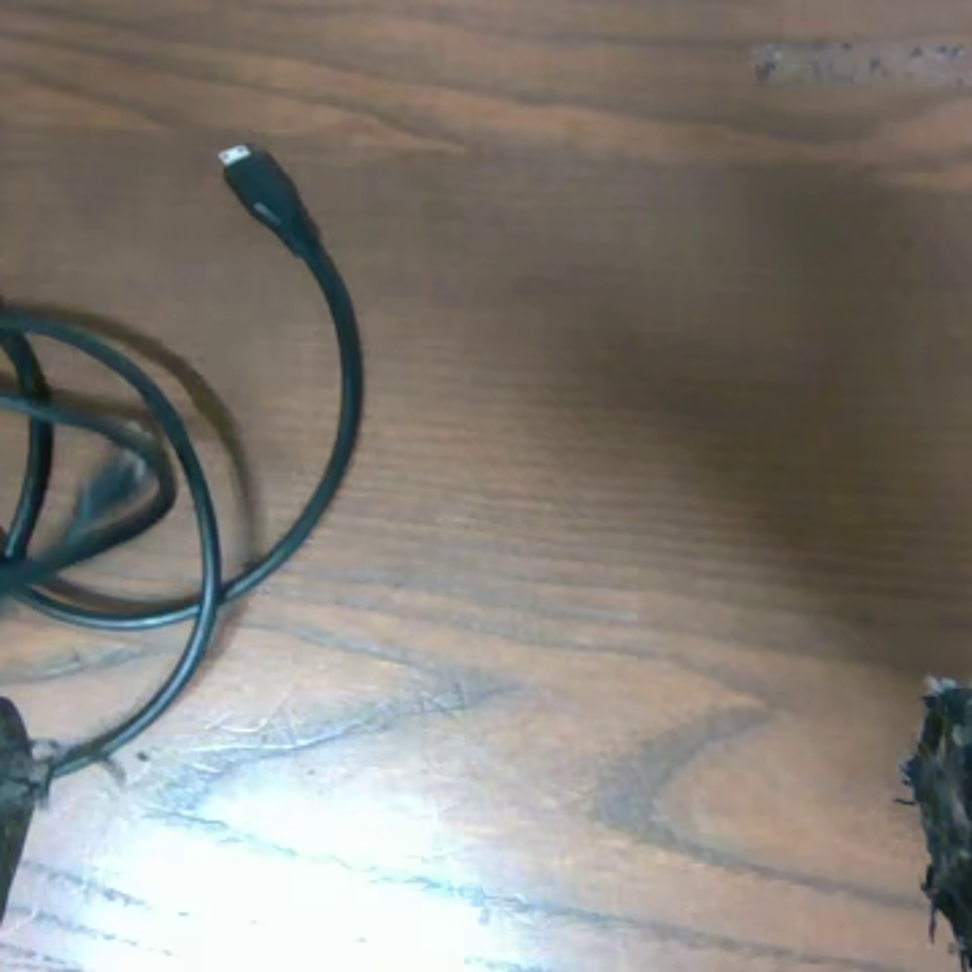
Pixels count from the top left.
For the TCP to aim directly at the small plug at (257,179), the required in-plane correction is 2.8 inches left and 1.6 inches up.
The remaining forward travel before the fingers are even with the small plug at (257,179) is 9.8 inches.
